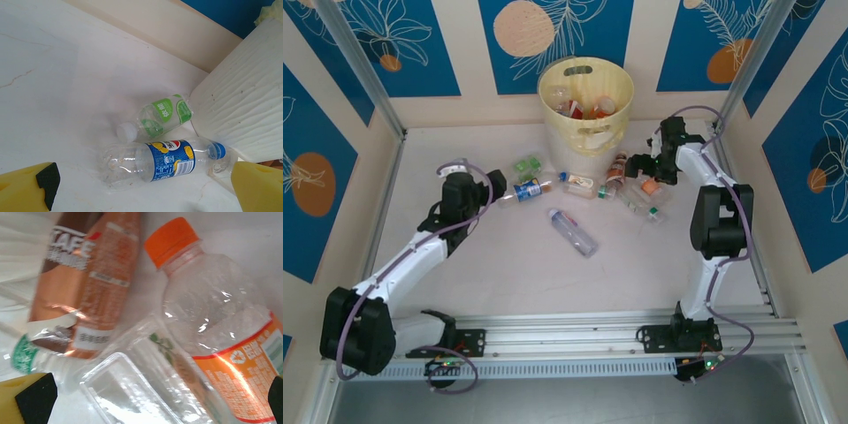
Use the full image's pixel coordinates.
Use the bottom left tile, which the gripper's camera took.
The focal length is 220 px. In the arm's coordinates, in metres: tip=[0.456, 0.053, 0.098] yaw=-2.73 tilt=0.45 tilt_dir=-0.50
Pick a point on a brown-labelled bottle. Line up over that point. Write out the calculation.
Brown-labelled bottle: pixel (93, 266)
Going straight down, the gripper lands at: (190, 338)
Error right in the image: about -0.047 m
Error up in the image: about 0.051 m
Image right, in the arm's axes = (cos(yaw), sin(yaw)) = (cos(-2.73), sin(-2.73)) = (-0.916, -0.400)
Image up, in the arm's axes = (-sin(yaw), cos(yaw)) = (0.400, -0.916)
Move = error right * image right + error up * image up = -0.047 * (-0.916, -0.400) + 0.051 * (0.400, -0.916) = (0.063, -0.028) m
Target = tip + move = (0.456, 0.053) + (0.063, -0.028) = (0.519, 0.025) m
Distance to move = sqrt(0.063^2 + (-0.028)^2) = 0.069 m
Lined up before moving (within 0.02 m)? 0.069 >= 0.02, so no
